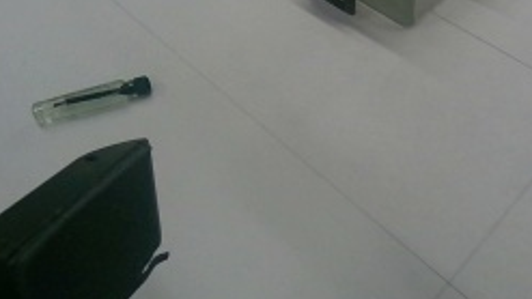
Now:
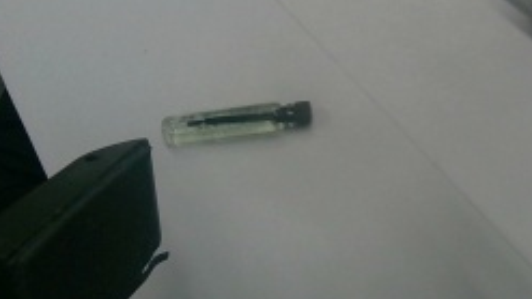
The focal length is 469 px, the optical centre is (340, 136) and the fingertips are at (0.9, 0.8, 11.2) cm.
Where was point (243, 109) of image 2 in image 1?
[94, 88]
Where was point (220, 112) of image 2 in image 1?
[77, 93]
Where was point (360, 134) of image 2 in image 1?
[187, 95]
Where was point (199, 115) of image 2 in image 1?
[60, 97]
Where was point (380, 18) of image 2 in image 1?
[204, 15]
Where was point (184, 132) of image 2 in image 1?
[51, 112]
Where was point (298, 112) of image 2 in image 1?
[137, 84]
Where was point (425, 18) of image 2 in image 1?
[237, 11]
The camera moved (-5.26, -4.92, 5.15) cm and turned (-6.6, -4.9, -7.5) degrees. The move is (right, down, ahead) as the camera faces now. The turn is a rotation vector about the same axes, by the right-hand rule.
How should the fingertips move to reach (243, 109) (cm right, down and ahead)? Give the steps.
In image 1: (94, 88)
Lens distortion: small
With the camera's turn undone = (94, 88) rotated by (6.6, 4.9, 7.5) degrees = (150, 7)
Disparity in y = 7 − 109 = -102 px
Pixels from centre = 7 − 136 = -129 px
Depth = (focal length × move down − pixels from centre × move ahead) ÷ disparity = (469 × (-4.92) − (-129) × 5.15) ÷ (-102) = (-2307.48 − (-664.35)) ÷ (-102) = -1643.13 ÷ (-102) = 16.1 cm
Right of the camera = (x − centre x) × depth ÷ focal length = (243 − 340) × 16.1 ÷ 469 = -3.3 cm
Down from the camera = (y − centre y) × depth ÷ focal length = (109 − 136) × 16.1 ÷ 469 = -0.9 cm
Offset = (right, down, depth) − fingertips = (-3.3, -0.9, 16.1) − (0.9, 0.8, 11.2) = (-4.2, -1.7, 4.9) cm
Between the fingers? no
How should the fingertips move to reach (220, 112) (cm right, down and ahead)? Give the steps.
In image 1: (77, 93)
Lens distortion: small
With the camera's turn undone = (77, 93) rotated by (6.6, 4.9, 7.5) degrees = (134, 10)
Disparity in y = 10 − 112 = -102 px
Pixels from centre = 10 − 136 = -126 px
Depth = (focal length × move down − pixels from centre × move ahead) ÷ disparity = (469 × (-4.92) − (-126) × 5.15) ÷ (-102) = (-2307.48 − (-648.9)) ÷ (-102) = -1658.58 ÷ (-102) = 16.3 cm
Right of the camera = (x − centre x) × depth ÷ focal length = (220 − 340) × 16.3 ÷ 469 = -4.2 cm
Down from the camera = (y − centre y) × depth ÷ focal length = (112 − 136) × 16.3 ÷ 469 = -0.8 cm
Offset = (right, down, depth) − fingertips = (-4.2, -0.8, 16.3) − (0.9, 0.8, 11.2) = (-5.1, -1.6, 5.1) cm
Between the fingers? no
